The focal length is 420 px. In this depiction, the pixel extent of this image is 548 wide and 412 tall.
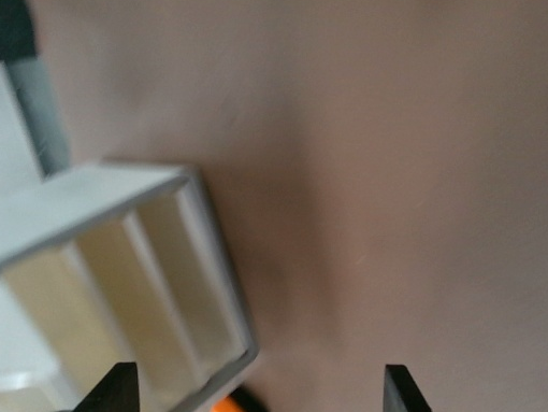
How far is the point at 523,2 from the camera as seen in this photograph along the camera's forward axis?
7.52 inches

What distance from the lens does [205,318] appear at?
0.526 metres

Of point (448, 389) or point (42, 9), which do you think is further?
point (42, 9)

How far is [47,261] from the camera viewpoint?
1.274 ft

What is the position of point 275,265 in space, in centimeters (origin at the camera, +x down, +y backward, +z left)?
(6.4, -44.6, -0.2)

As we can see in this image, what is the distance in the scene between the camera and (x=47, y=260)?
38.8 cm

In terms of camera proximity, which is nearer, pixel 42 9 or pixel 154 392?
pixel 154 392

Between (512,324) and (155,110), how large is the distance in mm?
430

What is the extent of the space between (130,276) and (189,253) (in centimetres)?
7.6

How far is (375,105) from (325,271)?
169 millimetres

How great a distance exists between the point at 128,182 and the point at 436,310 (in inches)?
13.94

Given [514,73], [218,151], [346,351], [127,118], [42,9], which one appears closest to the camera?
[514,73]

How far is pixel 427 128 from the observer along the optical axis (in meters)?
0.251

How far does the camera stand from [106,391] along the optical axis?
0.409ft

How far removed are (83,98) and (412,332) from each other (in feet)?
1.978

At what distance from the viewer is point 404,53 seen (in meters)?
0.244

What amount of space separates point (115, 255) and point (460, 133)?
1.159 feet

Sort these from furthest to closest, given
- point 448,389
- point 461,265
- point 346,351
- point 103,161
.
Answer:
point 103,161, point 346,351, point 448,389, point 461,265

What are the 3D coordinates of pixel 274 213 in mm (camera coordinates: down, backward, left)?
(8, -408, -1)

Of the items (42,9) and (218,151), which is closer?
(218,151)

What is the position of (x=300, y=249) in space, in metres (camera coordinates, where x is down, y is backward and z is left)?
(0.042, -0.400, -0.026)

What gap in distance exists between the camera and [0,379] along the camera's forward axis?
374 mm

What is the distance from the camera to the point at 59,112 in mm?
799
